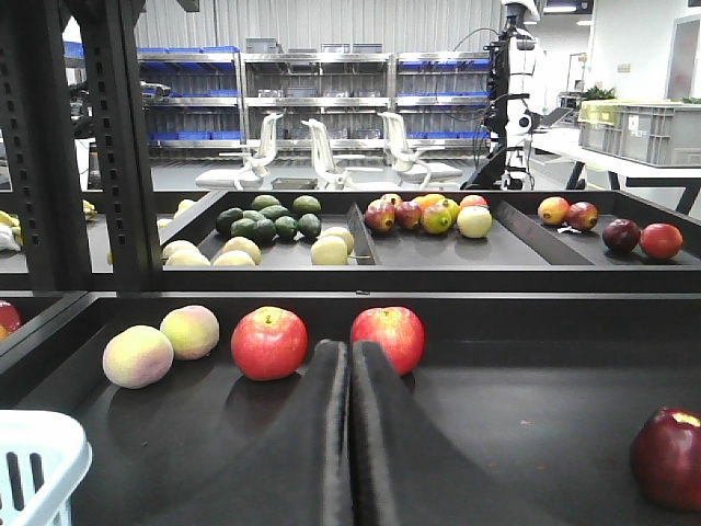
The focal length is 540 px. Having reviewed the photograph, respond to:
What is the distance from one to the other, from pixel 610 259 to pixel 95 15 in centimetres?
106.6

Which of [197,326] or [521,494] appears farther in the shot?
[197,326]

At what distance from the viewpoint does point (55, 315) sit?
753 mm

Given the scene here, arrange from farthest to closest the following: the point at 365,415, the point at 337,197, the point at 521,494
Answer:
1. the point at 337,197
2. the point at 521,494
3. the point at 365,415

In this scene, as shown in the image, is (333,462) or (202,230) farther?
(202,230)

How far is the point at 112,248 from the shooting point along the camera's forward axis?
0.820 meters

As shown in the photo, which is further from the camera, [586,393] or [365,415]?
[586,393]

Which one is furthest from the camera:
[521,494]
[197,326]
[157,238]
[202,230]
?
[202,230]

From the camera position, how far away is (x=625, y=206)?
149.1cm

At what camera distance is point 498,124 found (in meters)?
2.346

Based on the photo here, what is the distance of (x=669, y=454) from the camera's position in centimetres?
46.6

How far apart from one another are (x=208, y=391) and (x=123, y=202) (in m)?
0.314

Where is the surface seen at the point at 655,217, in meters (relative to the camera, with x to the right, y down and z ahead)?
(0.763, -0.069, 1.351)

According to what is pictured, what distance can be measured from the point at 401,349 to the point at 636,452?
0.274m

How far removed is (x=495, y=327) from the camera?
0.812 metres

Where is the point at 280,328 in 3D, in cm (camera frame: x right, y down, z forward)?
(-8.3, 10.5, 68.6)

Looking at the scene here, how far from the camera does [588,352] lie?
783 millimetres

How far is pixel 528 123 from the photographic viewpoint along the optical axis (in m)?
2.187

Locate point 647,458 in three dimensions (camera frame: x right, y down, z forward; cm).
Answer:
(26.5, 18.8, 48.1)

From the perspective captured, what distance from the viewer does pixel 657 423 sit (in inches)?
19.12

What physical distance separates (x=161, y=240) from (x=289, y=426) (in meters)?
1.080

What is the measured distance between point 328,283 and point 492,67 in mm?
1784

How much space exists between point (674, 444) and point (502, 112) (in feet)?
6.625
